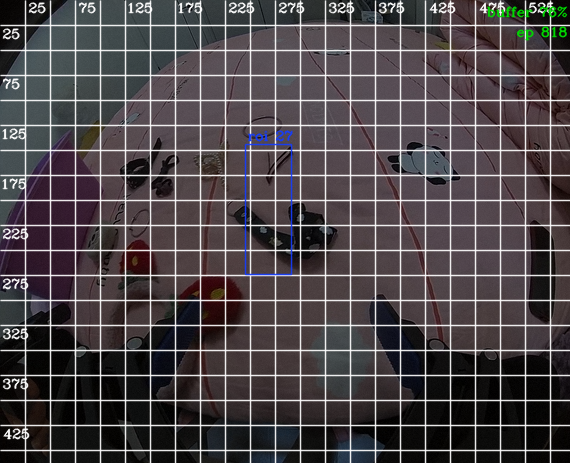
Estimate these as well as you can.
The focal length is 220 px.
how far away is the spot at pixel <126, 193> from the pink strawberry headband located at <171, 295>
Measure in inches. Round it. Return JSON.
{"answer_in": 12}
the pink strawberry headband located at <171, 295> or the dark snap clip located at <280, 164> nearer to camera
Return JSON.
{"answer": "pink strawberry headband"}
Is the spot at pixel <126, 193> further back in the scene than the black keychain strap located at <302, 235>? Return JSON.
{"answer": true}
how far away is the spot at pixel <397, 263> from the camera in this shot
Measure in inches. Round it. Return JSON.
{"answer_in": 8}
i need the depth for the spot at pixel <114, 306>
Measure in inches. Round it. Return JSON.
{"answer_in": 9}
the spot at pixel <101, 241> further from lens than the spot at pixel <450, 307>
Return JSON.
{"answer": true}
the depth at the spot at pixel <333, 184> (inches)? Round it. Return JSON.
{"answer_in": 11}
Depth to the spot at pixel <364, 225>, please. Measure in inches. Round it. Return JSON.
{"answer_in": 10}
